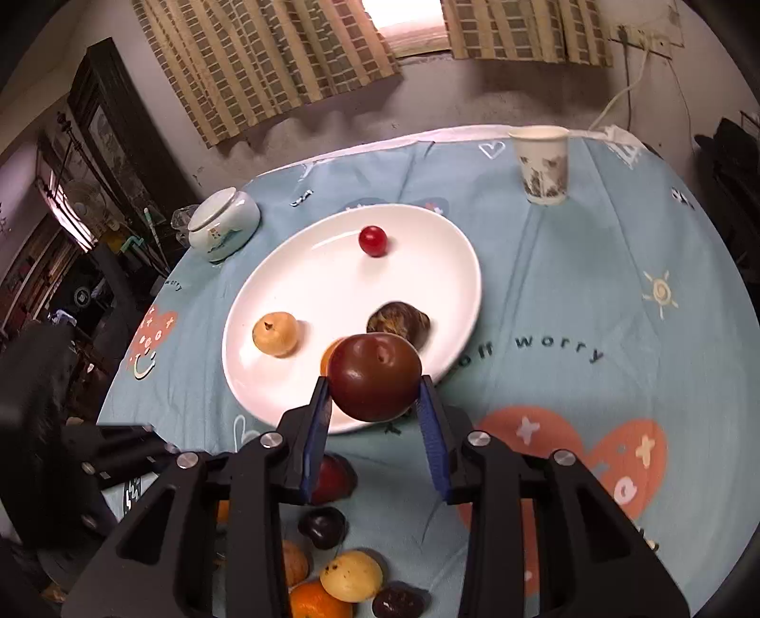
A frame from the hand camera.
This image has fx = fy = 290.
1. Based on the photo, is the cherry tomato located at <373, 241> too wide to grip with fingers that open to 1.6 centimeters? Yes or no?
Yes.
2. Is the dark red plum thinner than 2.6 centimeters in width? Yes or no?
No.
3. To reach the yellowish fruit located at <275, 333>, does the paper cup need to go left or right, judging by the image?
Left.
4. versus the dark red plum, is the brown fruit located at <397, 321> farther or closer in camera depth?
Farther.
